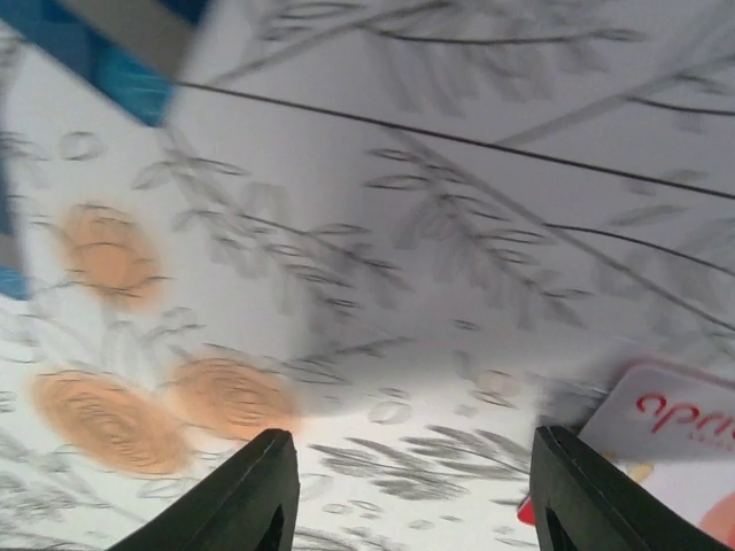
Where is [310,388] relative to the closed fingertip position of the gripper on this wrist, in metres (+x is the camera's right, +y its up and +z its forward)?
(-0.022, 0.012, 0.006)

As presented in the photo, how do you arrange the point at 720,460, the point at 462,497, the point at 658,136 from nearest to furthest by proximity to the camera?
the point at 658,136 → the point at 720,460 → the point at 462,497

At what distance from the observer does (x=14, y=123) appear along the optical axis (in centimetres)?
8.2

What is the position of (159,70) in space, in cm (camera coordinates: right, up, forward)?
(-2.9, 2.8, 7.1)

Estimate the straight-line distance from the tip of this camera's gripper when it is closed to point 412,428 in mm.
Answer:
7

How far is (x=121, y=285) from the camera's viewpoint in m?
0.097

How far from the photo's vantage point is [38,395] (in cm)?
12.7

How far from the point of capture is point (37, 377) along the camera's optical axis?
0.402 ft

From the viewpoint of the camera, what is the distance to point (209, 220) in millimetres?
83

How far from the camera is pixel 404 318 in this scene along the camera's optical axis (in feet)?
0.276

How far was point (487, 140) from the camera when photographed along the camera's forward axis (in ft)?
0.209

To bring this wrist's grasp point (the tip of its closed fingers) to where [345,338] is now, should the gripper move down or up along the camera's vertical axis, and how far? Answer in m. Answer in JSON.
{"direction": "up", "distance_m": 0.023}

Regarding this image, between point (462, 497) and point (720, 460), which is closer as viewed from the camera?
point (720, 460)

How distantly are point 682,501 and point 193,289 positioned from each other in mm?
103

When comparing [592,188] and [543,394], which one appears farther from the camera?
[543,394]

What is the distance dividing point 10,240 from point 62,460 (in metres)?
0.077

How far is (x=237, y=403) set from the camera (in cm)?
11.0

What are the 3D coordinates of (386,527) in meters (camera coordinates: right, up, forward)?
(0.005, -0.064, 0.124)

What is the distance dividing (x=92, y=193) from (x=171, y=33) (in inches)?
1.30

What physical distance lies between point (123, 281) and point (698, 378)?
10.3 cm

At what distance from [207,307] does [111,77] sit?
4.1cm

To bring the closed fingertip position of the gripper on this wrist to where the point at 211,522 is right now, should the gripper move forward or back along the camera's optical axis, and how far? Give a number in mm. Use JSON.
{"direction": "back", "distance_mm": 32}

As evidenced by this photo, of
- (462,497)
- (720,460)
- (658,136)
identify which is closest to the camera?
(658,136)

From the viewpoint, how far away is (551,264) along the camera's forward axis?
0.235ft

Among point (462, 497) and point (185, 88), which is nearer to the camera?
point (185, 88)

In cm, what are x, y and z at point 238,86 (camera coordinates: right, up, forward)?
(-1.7, 2.6, 6.9)
